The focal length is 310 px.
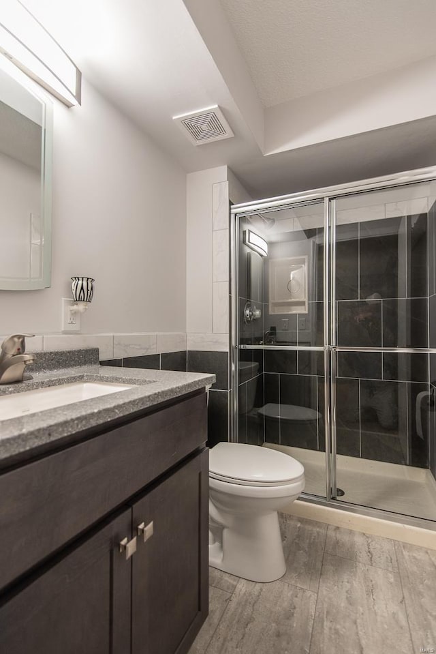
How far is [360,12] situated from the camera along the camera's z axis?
4.52 feet

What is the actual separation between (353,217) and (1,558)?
2.02 m

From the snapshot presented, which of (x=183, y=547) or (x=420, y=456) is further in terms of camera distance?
(x=420, y=456)

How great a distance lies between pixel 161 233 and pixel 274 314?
2.88 feet

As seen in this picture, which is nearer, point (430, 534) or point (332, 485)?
point (430, 534)

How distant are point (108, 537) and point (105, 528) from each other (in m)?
0.03

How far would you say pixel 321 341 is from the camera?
6.19ft

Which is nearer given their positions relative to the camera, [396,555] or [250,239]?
[396,555]

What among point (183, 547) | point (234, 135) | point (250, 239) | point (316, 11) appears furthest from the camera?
point (250, 239)

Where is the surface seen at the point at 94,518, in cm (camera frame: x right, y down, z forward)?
(-24, 38, 62)

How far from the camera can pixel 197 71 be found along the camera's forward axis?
4.39ft

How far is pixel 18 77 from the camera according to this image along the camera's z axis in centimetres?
110

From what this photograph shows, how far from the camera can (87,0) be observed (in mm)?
1071

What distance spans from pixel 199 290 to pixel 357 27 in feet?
5.04

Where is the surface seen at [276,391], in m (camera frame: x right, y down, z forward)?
(0.39, 0.43, 2.10)

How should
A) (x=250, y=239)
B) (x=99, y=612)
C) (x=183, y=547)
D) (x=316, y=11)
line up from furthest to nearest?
(x=250, y=239)
(x=316, y=11)
(x=183, y=547)
(x=99, y=612)

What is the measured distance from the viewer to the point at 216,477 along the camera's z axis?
1363mm

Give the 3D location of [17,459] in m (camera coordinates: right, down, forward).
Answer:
(-0.31, 0.21, 0.49)

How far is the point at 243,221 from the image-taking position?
6.97ft

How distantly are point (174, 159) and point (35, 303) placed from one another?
54.0 inches

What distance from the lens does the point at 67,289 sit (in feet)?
4.20

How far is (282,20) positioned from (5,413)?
1.91 m

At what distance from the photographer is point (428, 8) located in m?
1.36
